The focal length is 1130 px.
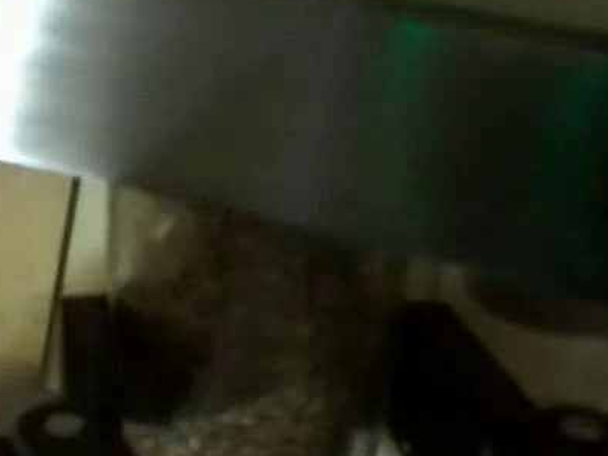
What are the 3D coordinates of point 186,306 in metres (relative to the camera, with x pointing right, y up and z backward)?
(-0.017, -0.011, -0.162)

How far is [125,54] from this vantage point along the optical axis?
0.427 ft

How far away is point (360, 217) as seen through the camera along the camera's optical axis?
0.431ft

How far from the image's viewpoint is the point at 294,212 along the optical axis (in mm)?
132

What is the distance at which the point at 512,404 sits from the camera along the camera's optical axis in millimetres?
140

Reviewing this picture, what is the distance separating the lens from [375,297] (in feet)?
0.55

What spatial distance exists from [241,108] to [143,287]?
43 millimetres

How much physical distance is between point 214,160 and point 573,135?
0.04 metres

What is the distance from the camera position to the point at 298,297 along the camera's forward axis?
161mm

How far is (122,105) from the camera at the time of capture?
13.2 cm

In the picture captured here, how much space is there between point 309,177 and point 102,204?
9.9 cm

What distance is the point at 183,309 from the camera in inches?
6.37

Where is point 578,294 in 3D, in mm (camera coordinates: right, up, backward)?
(28, -7, -130)

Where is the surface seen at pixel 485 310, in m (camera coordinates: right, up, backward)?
(0.026, -0.012, -0.177)

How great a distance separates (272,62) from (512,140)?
0.03 meters

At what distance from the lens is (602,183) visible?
0.417 ft
